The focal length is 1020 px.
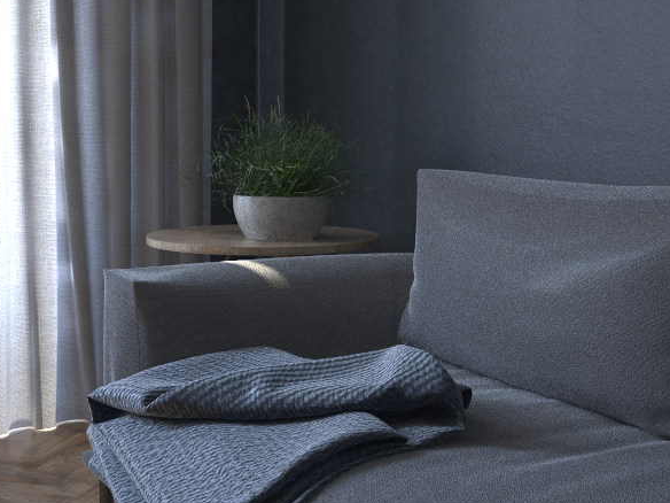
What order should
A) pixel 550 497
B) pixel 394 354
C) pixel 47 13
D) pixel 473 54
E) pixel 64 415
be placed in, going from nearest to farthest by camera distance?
pixel 550 497
pixel 394 354
pixel 473 54
pixel 47 13
pixel 64 415

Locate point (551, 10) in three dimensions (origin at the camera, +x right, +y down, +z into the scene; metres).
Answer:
(0.48, -0.53, 2.20)

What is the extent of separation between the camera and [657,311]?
4.94 ft

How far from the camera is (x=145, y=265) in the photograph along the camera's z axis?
316cm

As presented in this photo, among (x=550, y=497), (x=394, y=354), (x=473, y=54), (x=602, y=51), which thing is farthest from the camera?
(x=473, y=54)

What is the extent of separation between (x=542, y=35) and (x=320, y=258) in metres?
0.70

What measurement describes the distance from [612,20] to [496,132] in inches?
17.2

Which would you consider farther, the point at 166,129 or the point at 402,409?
the point at 166,129

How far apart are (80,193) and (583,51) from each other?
156 centimetres

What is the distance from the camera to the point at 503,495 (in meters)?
1.28

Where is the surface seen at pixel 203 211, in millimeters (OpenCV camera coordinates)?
(-413, -126, 3248)

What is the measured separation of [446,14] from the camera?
2.53 metres

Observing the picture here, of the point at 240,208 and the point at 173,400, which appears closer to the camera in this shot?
the point at 173,400

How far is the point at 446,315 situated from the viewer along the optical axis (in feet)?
6.28

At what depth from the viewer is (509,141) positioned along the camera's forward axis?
2.35 m

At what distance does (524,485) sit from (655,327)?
14.3 inches

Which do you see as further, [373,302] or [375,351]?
[373,302]

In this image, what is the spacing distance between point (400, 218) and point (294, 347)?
0.79 metres

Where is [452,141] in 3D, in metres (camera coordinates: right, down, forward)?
(0.30, -0.28, 2.54)

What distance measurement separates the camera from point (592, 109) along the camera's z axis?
211cm

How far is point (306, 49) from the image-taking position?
3.18m

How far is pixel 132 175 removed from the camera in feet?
10.2

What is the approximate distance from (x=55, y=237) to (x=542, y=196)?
165cm
